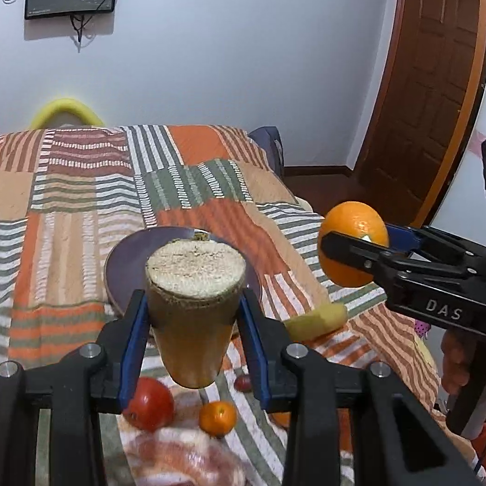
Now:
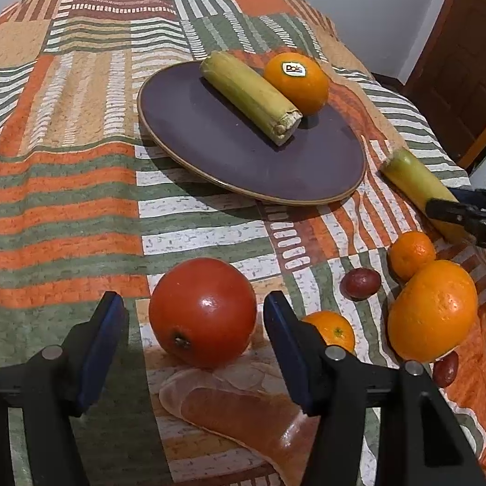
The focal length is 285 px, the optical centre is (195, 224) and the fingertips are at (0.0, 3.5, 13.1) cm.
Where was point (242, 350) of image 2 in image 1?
[166, 419]
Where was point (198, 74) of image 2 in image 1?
[144, 244]
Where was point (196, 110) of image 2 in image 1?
[144, 278]
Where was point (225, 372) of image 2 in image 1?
[160, 432]
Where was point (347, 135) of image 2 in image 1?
[250, 279]
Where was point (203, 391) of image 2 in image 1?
[149, 441]
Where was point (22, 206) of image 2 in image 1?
[38, 342]
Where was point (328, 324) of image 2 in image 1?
[216, 407]
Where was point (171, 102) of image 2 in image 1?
[127, 272]
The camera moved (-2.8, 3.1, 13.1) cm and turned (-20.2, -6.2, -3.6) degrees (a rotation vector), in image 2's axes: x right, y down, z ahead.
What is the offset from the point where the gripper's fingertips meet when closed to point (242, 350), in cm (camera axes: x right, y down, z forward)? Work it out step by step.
In image 1: (166, 419)
Lens distortion: too large to triangulate
Depth ≈ 11.1 cm
Right of the camera ≈ 2.0 cm
Down from the camera ≈ 5.3 cm
From the fingertips = (right, down, depth) − fingertips = (2.0, 5.3, 11.1) − (0.0, 3.5, 13.1) = (2.0, 1.8, -2.0) cm
Would closing now pinch that exact spot? maybe
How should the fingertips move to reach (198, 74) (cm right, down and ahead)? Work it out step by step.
In image 1: (144, 244)
Lens distortion: too large to triangulate
Depth ≈ 24.3 cm
Right of the camera ≈ 0.3 cm
Down from the camera ≈ -14.2 cm
From the fingertips = (right, down, depth) − fingertips = (0.3, -14.2, 24.3) − (0.0, 3.5, 13.1) = (0.3, -17.7, 11.2) cm
Would closing now pinch that exact spot? no
